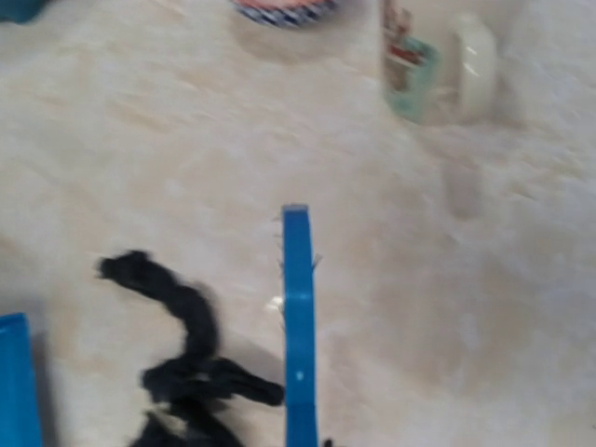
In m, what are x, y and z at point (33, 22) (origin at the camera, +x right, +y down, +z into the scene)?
(-0.266, -0.206, 0.428)

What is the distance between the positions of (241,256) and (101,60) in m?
0.230

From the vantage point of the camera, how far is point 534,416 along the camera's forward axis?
26.3 cm

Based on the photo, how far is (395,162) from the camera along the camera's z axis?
0.334 m

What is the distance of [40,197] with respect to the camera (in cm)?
34.8

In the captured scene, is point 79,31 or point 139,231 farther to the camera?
point 79,31

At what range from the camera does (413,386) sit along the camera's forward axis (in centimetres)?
27.7

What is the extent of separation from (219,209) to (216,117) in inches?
3.05

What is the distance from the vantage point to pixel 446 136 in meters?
0.338

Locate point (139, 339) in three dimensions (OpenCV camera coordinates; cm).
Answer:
(-10.2, 7.6, 30.1)

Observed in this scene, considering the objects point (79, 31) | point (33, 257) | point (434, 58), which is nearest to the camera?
point (434, 58)

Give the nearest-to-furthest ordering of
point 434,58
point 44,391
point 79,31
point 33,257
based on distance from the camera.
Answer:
point 434,58, point 44,391, point 33,257, point 79,31

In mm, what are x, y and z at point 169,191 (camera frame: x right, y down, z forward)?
(-91, -24, 340)

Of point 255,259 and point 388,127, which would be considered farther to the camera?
point 388,127

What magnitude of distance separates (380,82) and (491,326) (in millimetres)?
200

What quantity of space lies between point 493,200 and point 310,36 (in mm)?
200

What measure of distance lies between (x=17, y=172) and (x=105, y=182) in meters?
0.087

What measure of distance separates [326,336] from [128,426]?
13.9 cm

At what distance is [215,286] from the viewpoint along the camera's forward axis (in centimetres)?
31.1

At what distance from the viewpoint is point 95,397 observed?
0.288 m

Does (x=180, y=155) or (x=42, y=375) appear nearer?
(x=42, y=375)

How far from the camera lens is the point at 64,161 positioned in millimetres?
359

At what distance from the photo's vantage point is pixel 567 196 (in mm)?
314
